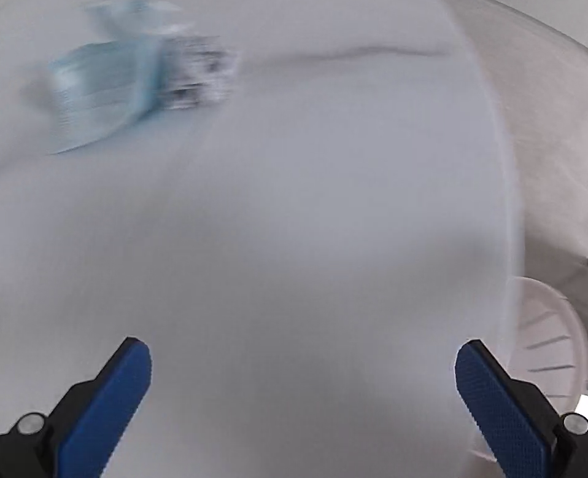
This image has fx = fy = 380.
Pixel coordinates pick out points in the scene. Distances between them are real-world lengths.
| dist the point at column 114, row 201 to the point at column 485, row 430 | 25.2 cm |
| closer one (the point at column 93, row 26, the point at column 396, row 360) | the point at column 396, row 360 |
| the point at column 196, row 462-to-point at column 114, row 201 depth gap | 5.7 cm |
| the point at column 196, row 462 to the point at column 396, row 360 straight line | 13.2 cm |
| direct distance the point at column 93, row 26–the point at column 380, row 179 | 34.2 cm |
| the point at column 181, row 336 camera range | 21.4 cm |
